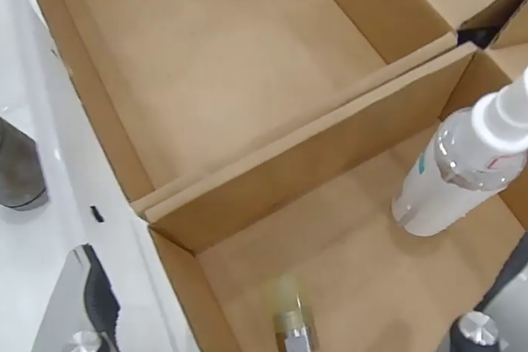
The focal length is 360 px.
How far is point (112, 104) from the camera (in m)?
0.281
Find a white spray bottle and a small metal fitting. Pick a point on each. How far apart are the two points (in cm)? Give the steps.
White spray bottle: at (475, 154), depth ≈ 14.2 cm
Small metal fitting: at (295, 333), depth ≈ 21.0 cm
Gap across the image ≈ 11.7 cm
Depth gap = 21.0 − 14.2 = 6.8 cm
Total distance = √(gap across the image² + depth gap²) = √(11.7² + 6.8²) = 13.5 cm
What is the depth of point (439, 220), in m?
0.201
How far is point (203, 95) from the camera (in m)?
0.280
